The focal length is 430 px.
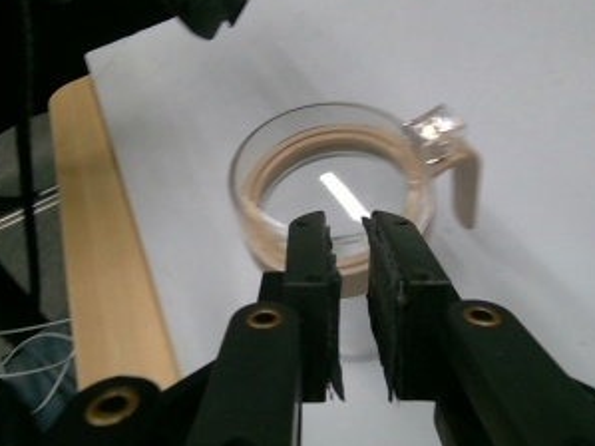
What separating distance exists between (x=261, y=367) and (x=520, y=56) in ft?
1.201

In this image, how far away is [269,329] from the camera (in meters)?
0.067

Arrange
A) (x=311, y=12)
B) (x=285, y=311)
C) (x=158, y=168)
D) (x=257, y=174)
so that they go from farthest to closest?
(x=311, y=12)
(x=158, y=168)
(x=257, y=174)
(x=285, y=311)

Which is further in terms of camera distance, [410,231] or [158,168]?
[158,168]

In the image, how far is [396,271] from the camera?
7.9 centimetres

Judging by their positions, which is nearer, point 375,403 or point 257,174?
point 257,174

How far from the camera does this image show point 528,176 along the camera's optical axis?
0.270 metres

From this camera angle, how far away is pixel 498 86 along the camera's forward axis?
0.322 metres

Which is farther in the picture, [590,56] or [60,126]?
[60,126]

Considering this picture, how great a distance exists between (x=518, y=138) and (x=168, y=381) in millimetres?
271

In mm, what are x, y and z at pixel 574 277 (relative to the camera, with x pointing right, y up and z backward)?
(149, -30, -228)

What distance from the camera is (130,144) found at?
14.28 inches

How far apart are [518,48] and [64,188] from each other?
0.386m

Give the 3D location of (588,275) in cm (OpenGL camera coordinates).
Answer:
(15.7, -2.8, -22.7)

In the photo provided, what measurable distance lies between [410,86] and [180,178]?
0.195m

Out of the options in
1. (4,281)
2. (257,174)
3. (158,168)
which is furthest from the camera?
(4,281)

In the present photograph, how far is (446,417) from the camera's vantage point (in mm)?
69

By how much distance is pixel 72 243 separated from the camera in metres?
0.323

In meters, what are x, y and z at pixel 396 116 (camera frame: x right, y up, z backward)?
(0.075, 0.080, -0.323)

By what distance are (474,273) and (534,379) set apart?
0.653ft

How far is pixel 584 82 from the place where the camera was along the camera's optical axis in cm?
30.8

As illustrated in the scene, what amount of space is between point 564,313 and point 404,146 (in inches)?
5.06

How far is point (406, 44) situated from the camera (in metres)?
0.373
